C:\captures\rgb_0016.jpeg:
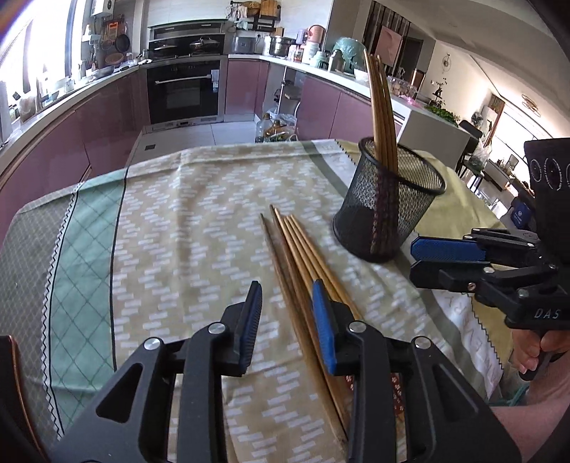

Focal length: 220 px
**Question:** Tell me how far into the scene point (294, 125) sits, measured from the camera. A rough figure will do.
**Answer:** 55 inches

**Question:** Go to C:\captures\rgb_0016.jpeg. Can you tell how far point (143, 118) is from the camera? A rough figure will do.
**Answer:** 66 inches

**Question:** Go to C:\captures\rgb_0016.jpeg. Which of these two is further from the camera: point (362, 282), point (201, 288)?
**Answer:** point (362, 282)

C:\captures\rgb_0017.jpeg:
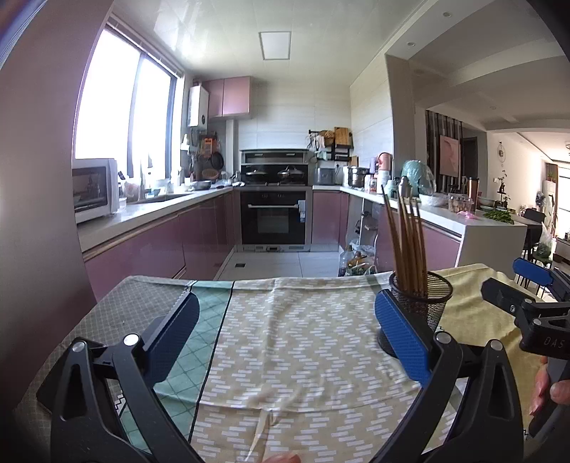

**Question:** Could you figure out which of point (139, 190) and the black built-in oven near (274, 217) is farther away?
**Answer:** the black built-in oven near (274, 217)

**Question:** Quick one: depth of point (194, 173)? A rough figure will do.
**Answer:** 95 inches

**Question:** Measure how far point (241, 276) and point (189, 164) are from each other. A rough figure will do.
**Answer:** 55 inches

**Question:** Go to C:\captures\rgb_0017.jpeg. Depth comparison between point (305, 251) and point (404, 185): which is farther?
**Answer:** point (305, 251)

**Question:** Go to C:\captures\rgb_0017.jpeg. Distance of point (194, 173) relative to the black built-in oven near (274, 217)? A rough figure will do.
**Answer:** 43 inches

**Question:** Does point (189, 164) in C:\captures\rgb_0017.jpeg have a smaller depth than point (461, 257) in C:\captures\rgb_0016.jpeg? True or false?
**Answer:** false

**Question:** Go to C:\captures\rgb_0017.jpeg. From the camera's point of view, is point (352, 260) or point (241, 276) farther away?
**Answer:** point (241, 276)

